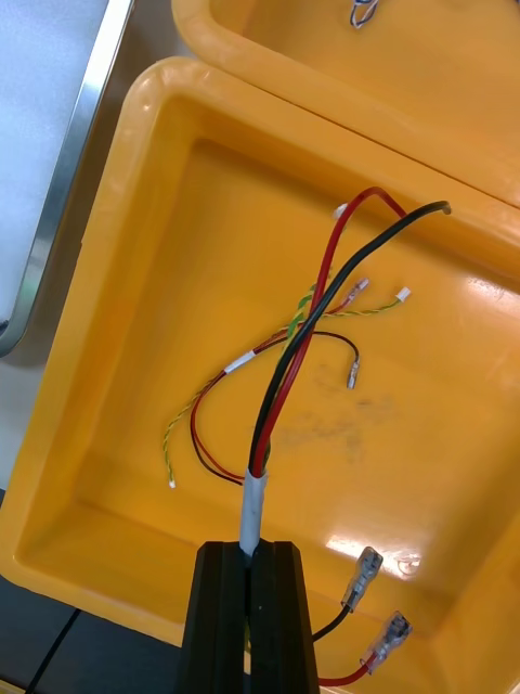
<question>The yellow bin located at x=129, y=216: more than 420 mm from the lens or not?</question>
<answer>No</answer>
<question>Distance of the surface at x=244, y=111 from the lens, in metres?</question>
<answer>Roughly 0.184 m</answer>
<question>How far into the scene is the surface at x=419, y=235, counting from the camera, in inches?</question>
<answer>Roughly 10.0 in</answer>
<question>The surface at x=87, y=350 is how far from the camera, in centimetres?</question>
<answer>Roughly 22.8 cm</answer>
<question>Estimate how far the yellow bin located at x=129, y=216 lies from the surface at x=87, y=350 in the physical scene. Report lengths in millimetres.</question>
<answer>Roughly 75 mm</answer>
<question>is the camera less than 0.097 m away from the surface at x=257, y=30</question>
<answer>No</answer>
